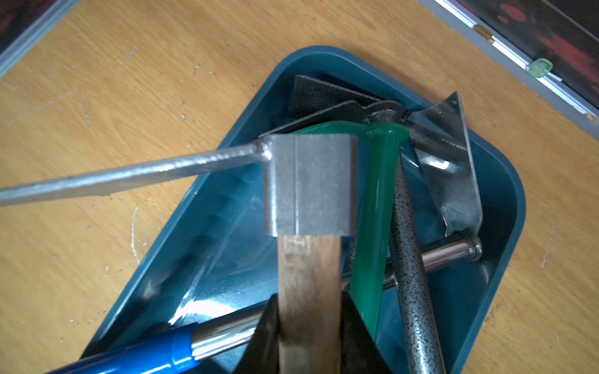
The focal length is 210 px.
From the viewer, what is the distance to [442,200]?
0.704ft

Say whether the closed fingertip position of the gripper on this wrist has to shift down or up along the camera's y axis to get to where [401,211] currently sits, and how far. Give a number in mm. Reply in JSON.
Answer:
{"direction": "up", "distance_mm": 31}

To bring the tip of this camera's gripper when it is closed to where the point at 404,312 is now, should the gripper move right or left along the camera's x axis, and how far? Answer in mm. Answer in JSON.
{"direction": "right", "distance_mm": 71}

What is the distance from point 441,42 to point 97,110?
0.444 meters

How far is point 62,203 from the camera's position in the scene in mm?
239

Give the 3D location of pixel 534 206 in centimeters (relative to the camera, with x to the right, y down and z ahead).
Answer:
(27.9, 2.4, 25.2)

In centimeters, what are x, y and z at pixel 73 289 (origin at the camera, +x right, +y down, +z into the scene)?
(-25.1, 10.6, 22.9)

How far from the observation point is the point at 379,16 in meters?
0.280

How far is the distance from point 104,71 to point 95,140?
0.274 ft

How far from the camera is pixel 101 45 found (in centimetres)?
26.4

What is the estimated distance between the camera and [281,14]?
10.81 inches

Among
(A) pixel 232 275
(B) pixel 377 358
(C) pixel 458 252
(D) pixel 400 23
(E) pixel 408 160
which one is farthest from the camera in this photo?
(D) pixel 400 23

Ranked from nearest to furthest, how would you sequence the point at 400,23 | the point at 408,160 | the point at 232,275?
the point at 232,275, the point at 408,160, the point at 400,23

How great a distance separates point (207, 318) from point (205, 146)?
17.8cm

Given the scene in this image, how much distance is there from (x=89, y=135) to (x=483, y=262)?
433mm

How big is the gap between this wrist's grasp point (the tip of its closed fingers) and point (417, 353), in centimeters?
10.1

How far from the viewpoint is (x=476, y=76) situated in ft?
0.898

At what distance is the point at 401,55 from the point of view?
0.274 metres

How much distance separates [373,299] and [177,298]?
19.6 centimetres

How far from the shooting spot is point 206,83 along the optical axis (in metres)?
0.260

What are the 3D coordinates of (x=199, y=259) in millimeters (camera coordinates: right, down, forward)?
(-109, 73, 220)

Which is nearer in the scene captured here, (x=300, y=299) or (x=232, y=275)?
(x=300, y=299)

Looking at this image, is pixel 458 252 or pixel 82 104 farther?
pixel 82 104

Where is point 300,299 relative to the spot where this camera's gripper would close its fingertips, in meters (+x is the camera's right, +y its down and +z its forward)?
(-0.001, -0.015, -0.025)

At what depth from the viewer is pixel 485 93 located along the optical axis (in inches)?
10.66

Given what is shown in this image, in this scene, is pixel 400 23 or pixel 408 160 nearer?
pixel 408 160

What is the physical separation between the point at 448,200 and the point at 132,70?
38.8 cm
